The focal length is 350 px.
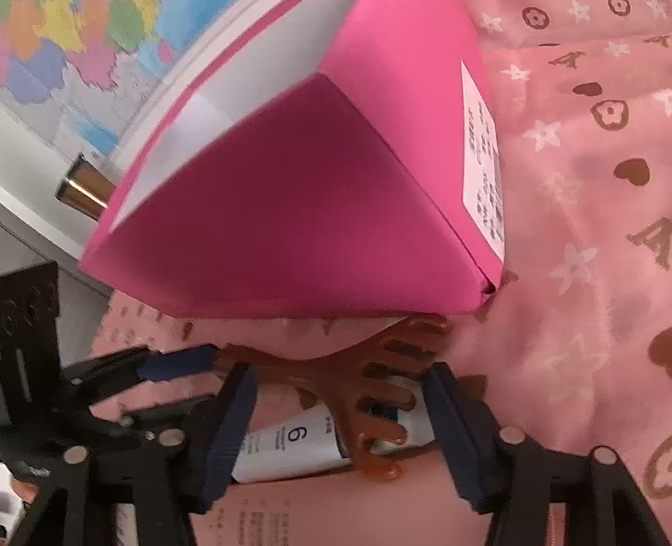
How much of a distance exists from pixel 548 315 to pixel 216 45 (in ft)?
1.32

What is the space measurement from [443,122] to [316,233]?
4.9cm

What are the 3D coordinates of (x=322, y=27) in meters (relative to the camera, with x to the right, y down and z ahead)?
(-0.012, -0.213, 0.243)

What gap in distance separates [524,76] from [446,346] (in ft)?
0.58

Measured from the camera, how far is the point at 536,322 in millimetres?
104

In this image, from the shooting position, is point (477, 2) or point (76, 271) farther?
point (76, 271)

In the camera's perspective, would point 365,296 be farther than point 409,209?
Yes

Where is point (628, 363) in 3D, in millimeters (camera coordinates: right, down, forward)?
(92, 28, 76)

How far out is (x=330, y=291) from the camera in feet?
0.45

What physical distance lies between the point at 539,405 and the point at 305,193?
0.10 m

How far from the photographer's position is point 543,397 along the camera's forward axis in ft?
0.30

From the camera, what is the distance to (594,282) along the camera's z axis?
0.09 m

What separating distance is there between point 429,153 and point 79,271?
62.63 inches

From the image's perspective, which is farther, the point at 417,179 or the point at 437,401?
the point at 437,401

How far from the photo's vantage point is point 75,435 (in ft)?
0.40

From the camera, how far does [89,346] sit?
47.10 inches

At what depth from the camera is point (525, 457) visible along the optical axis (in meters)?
0.06

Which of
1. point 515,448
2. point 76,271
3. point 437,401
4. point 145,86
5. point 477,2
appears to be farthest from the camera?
point 76,271

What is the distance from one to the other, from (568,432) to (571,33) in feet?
0.87

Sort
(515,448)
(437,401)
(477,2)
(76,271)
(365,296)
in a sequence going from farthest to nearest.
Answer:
(76,271), (477,2), (365,296), (437,401), (515,448)

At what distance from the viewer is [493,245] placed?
0.11m

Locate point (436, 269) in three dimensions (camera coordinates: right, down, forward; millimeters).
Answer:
(30, -1, 100)

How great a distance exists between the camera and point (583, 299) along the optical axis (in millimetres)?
95
